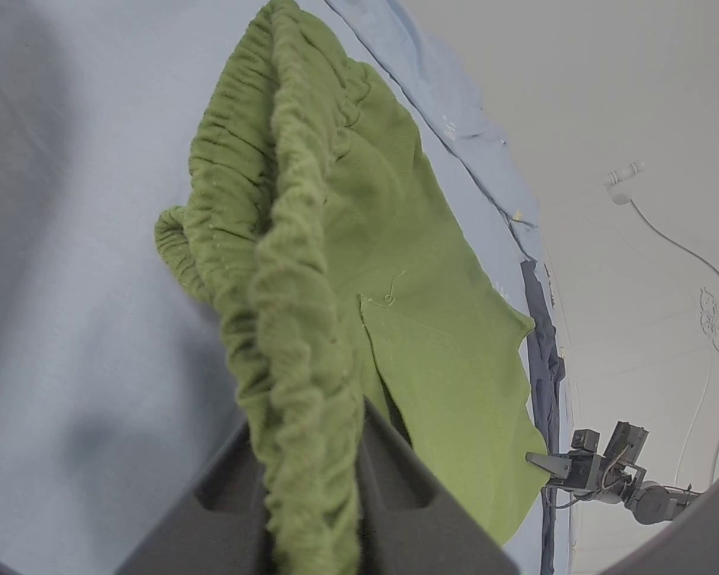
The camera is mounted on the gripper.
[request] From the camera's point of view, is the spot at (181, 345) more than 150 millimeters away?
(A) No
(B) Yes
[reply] (A)
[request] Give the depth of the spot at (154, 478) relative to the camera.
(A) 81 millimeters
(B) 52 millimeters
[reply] (A)
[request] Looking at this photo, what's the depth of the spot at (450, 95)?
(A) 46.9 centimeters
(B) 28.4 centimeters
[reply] (A)
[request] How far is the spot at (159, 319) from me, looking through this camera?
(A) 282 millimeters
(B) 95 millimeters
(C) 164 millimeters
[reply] (B)
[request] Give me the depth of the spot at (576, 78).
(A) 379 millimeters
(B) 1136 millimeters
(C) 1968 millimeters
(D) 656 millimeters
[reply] (B)
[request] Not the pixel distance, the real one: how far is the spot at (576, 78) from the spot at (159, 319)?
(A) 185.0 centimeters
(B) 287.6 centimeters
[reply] (A)
